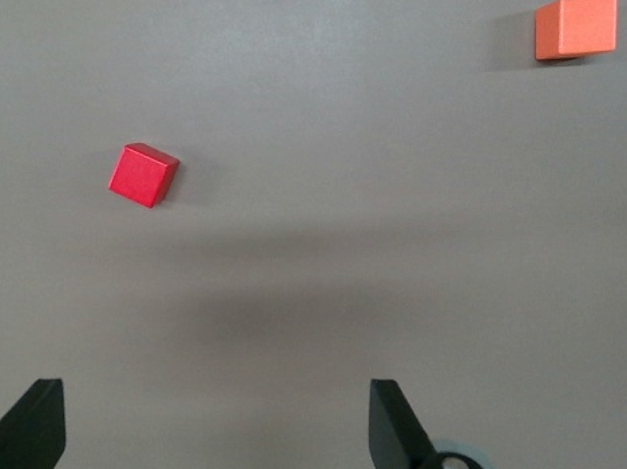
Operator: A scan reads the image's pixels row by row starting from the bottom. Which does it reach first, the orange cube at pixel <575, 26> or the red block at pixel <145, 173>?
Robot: the red block
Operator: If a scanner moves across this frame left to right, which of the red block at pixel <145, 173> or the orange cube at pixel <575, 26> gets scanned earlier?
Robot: the red block
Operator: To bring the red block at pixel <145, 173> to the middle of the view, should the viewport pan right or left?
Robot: left
